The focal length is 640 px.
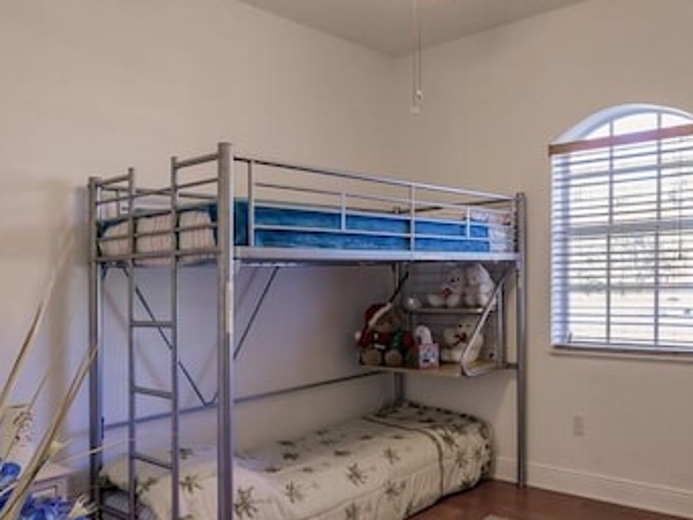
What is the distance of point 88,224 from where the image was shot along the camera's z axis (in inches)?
123

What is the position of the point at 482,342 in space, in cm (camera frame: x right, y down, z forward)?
(87, 52, 394)

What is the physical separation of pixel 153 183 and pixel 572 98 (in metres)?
2.32

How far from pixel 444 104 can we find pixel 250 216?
2.28 m

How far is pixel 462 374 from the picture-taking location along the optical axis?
361cm

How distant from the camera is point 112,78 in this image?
3.28m

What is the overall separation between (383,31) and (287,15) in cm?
60

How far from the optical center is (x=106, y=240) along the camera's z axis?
10.0ft

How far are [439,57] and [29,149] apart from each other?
2.52m

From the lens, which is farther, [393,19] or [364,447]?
[393,19]

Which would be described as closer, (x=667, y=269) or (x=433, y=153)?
(x=667, y=269)

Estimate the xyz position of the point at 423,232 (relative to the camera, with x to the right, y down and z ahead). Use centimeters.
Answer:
(40, -14, 326)

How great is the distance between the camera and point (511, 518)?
3186 mm

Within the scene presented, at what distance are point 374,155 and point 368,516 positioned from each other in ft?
8.11

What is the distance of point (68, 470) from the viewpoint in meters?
2.75

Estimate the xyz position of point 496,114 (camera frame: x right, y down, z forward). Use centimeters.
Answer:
(95, -90, 399)

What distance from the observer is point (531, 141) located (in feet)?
12.5

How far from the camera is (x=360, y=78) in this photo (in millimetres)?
4434

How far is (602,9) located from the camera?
3522 millimetres

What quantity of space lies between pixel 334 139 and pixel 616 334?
2.15 m

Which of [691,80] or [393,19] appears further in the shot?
[393,19]
